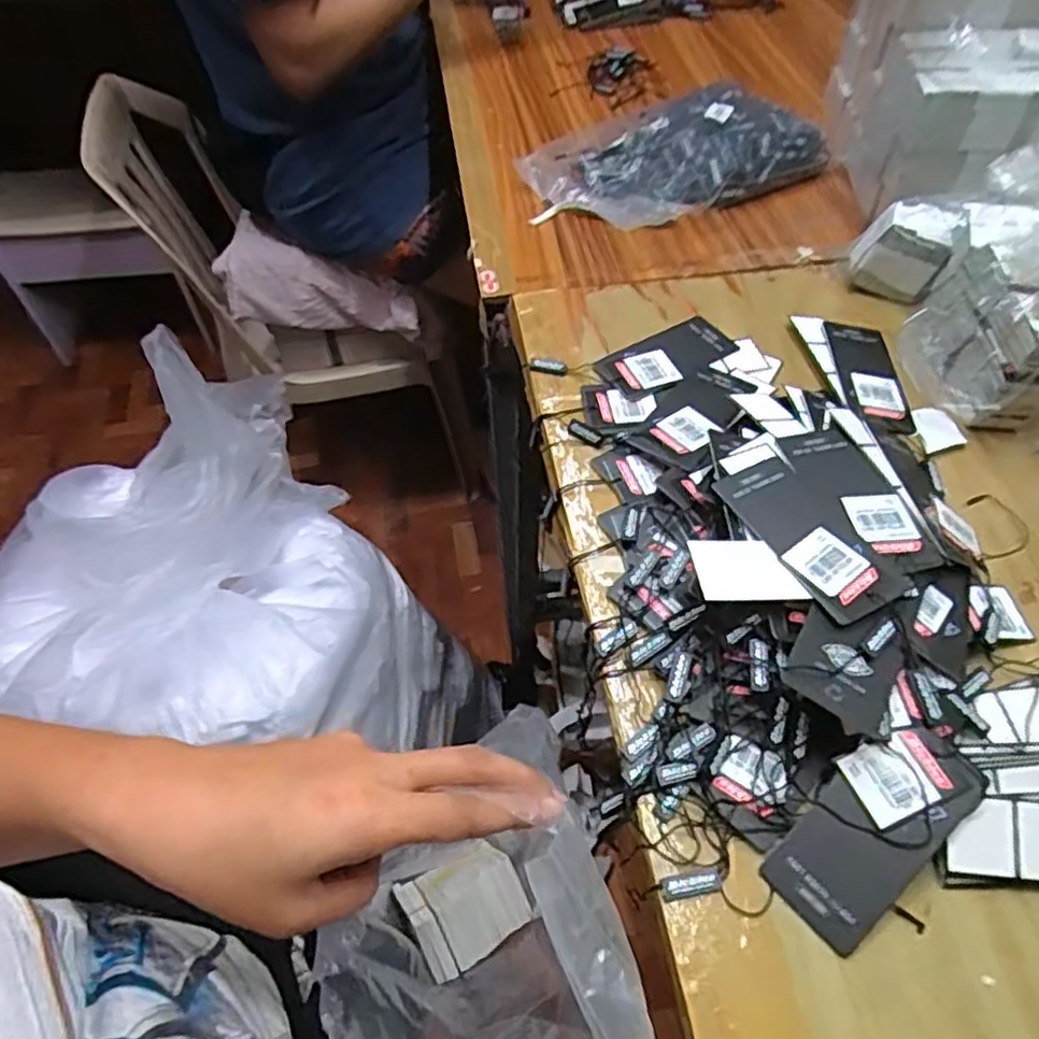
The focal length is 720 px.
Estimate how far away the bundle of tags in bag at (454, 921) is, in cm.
42.4
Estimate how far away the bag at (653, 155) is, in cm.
70.4
